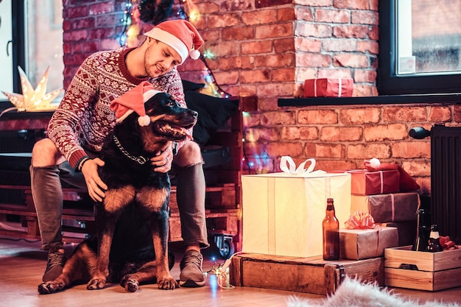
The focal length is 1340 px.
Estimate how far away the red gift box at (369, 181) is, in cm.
583.8
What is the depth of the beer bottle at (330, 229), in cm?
535.4
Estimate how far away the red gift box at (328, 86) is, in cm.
667.0
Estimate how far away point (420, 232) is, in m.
5.469
